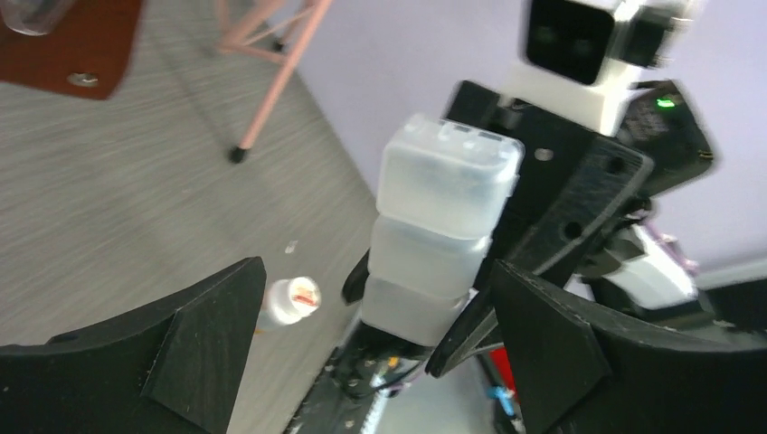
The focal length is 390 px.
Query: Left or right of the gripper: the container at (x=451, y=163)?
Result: I'm going with right.
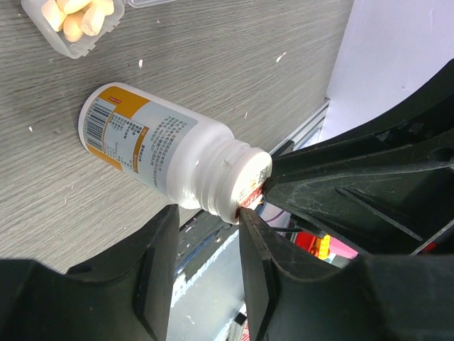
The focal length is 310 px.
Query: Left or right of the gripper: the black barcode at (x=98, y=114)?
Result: I'm going with left.
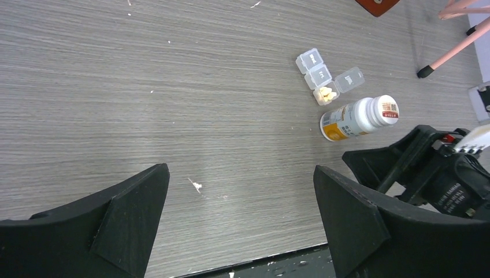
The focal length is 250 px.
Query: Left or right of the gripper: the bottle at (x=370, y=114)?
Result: I'm going with right.
